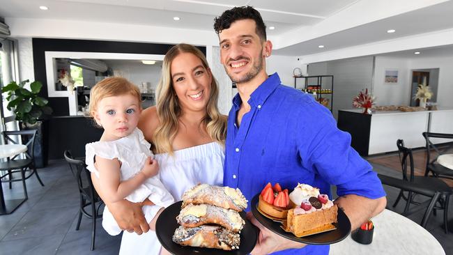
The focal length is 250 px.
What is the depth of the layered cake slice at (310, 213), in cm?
78.9
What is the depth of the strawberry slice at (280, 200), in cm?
83.4
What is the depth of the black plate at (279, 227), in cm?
75.5
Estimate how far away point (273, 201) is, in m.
0.835
